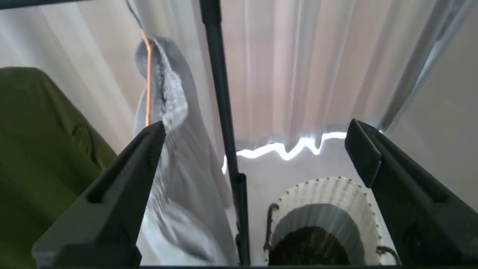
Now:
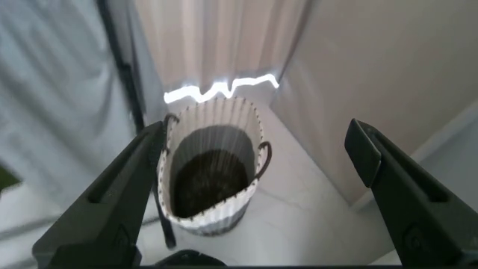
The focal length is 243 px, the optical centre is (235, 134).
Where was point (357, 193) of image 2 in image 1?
out of view
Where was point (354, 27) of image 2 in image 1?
out of view
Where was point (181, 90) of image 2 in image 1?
[266, 146]
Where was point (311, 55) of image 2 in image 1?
[425, 116]
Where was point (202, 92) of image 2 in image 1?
[288, 149]
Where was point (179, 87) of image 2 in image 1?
[264, 144]
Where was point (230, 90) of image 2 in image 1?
[318, 147]
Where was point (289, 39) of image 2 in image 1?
[388, 91]
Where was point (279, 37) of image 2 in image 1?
[376, 90]
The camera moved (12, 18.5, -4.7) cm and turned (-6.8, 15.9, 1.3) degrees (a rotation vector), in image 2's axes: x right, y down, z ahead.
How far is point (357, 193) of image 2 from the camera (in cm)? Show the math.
In image 1: out of view, so can't triangulate
Depth by eye ≈ 117.8 cm
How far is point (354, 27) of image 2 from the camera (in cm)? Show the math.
In image 1: out of view, so can't triangulate
Depth by eye ≈ 103.1 cm
